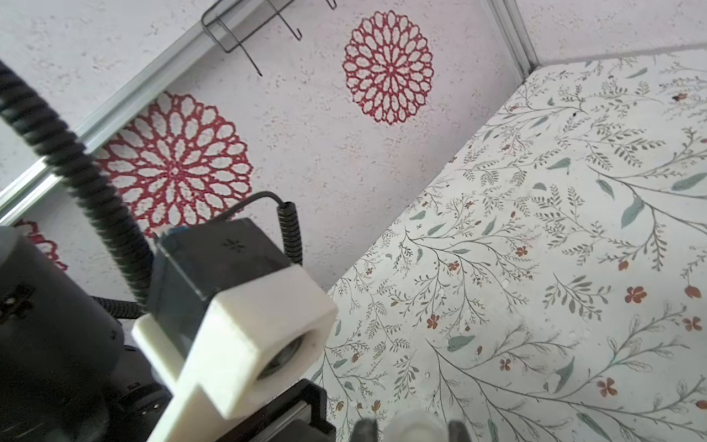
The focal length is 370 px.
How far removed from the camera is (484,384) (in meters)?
0.32

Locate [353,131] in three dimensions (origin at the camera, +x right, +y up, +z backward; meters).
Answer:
(0.006, 0.145, -0.657)

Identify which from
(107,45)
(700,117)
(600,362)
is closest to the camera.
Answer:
(600,362)

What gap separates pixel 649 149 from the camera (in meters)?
0.36

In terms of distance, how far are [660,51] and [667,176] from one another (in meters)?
0.26

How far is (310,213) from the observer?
67.0cm

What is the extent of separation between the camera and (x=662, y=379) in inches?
8.92

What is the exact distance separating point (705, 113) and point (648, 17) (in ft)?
0.70

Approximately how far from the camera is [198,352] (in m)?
0.11

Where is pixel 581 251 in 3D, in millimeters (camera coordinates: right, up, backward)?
(230, -28, -338)

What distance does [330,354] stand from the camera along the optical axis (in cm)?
50.8

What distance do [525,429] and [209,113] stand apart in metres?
0.55

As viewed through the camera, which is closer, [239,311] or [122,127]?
[239,311]

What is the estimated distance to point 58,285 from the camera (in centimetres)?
16.5

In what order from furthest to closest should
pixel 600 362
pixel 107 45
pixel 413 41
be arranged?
pixel 413 41
pixel 107 45
pixel 600 362

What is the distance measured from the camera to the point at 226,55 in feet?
1.89

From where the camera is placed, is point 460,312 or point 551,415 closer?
point 551,415

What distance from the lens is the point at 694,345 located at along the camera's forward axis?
22.5cm

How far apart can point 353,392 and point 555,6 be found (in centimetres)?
64.6

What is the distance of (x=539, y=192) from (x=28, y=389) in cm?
45.7

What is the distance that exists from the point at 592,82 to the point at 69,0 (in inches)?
27.30

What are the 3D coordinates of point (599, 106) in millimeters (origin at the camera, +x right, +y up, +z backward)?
(336, 147, -461)
